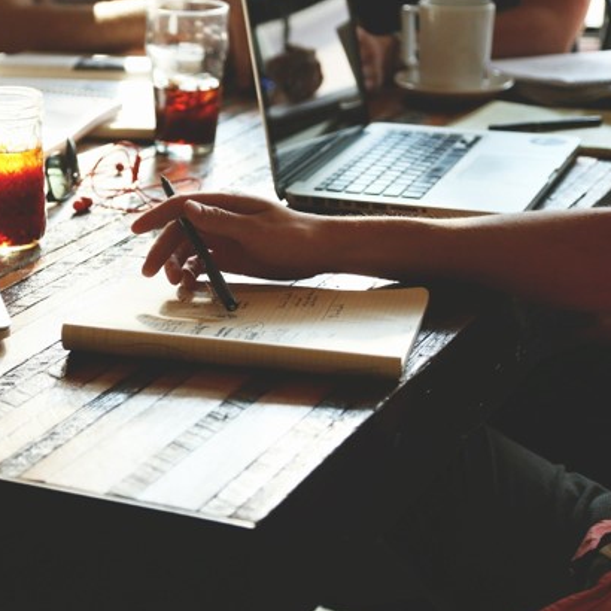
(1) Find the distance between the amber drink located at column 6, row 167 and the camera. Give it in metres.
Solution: 1.34 m
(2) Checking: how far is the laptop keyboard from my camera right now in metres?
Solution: 1.54 m
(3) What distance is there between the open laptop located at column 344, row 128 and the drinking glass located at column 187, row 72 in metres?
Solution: 0.15 m
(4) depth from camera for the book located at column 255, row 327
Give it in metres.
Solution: 1.18 m
